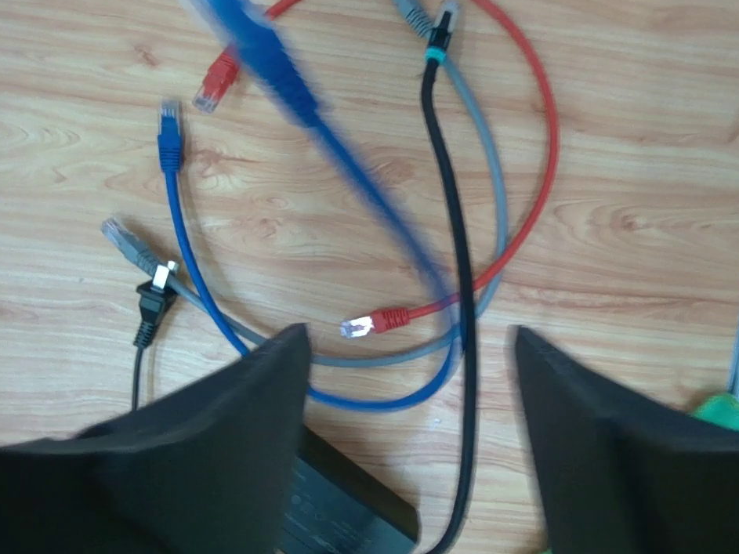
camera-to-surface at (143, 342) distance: 339 mm
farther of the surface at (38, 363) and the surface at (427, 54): the surface at (38, 363)
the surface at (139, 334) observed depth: 338 mm
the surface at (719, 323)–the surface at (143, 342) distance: 379 mm
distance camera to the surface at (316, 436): 343 mm
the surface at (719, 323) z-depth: 314 mm
